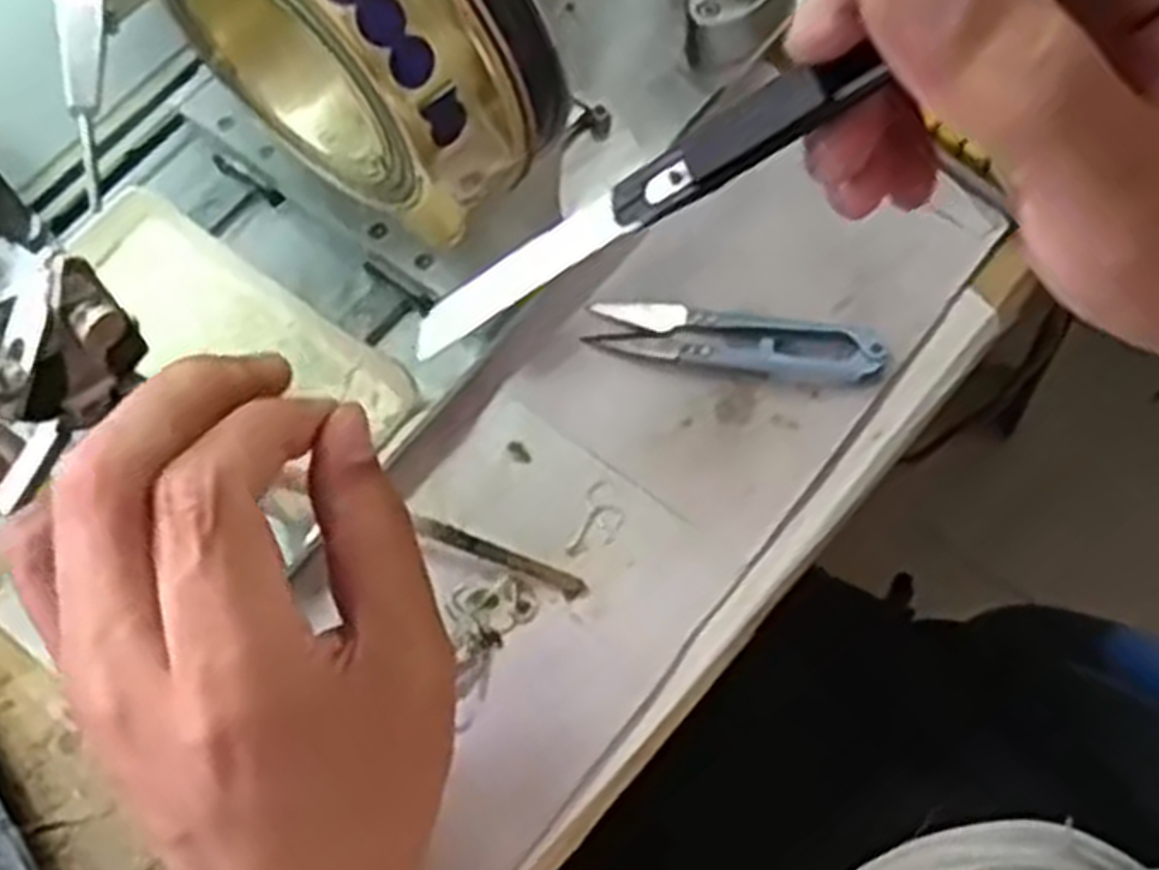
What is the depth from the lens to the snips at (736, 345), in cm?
44.8
